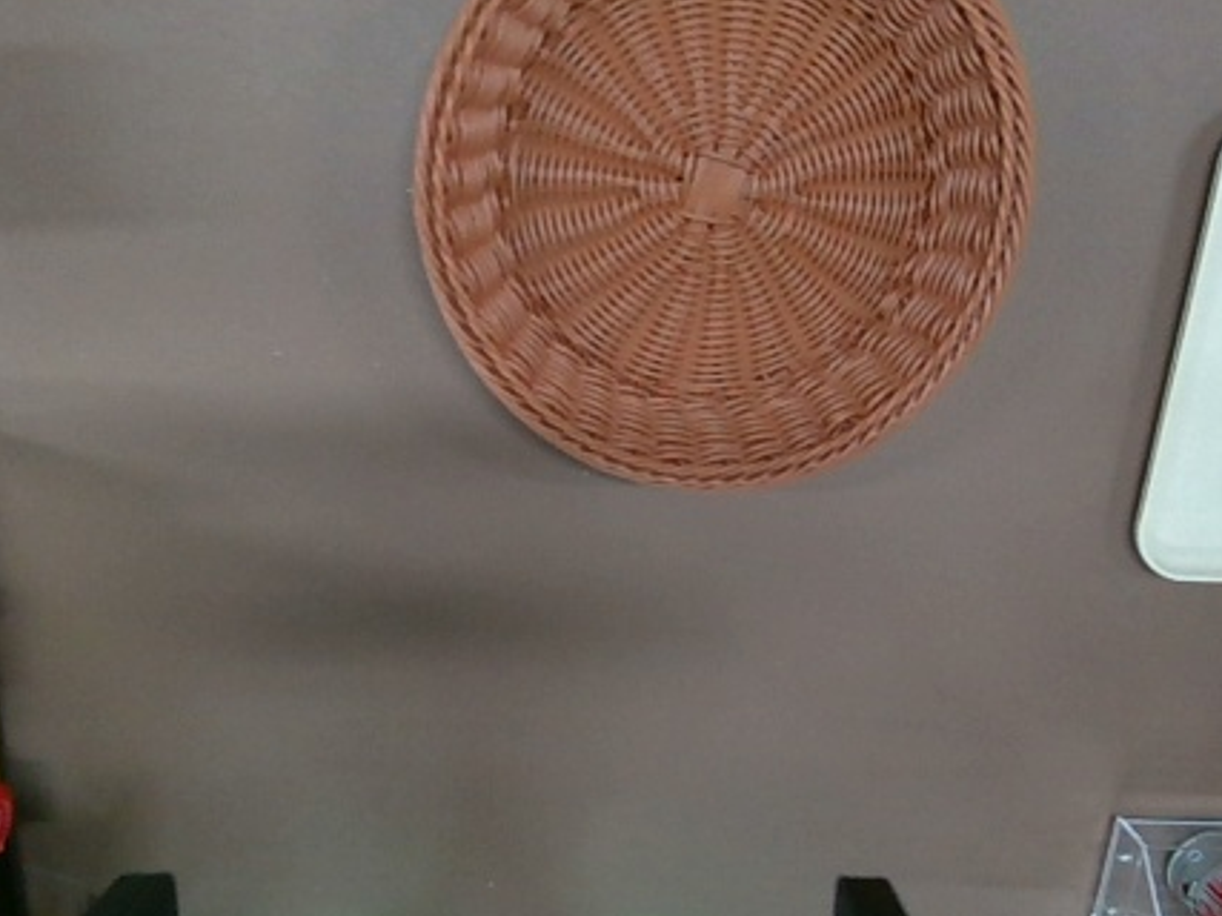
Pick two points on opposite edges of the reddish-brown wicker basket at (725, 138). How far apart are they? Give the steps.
True size ~ 28.9 cm
Edge pixels: (419, 163), (1031, 163)
Apparent size = 1031 - 419 = 612 px
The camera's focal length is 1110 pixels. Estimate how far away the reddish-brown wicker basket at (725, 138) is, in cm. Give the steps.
Depth = focal length * true size / apparent size = 1110 * 28.9 / 612 = 52.4 cm
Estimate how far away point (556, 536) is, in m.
0.638
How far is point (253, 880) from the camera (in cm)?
70.6
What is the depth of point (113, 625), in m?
0.646
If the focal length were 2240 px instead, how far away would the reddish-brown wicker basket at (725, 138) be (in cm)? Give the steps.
Depth = focal length * true size / apparent size = 2240 * 28.9 / 612 = 105.8 cm
